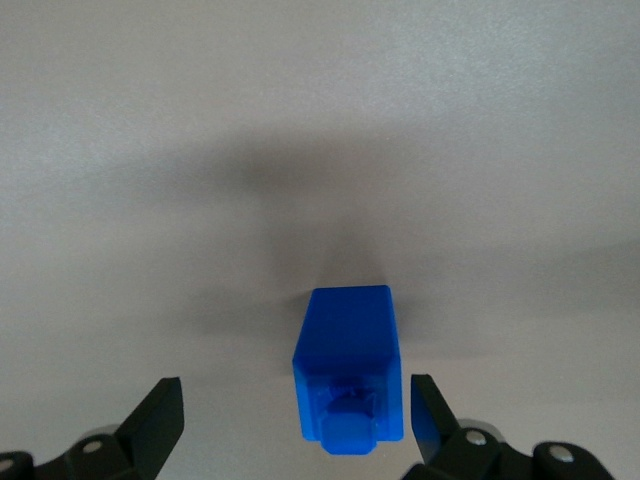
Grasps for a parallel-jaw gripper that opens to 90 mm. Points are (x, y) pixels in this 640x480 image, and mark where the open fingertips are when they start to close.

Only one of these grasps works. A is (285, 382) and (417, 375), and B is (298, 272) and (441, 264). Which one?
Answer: A

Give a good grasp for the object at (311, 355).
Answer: [[278, 378], [424, 372]]

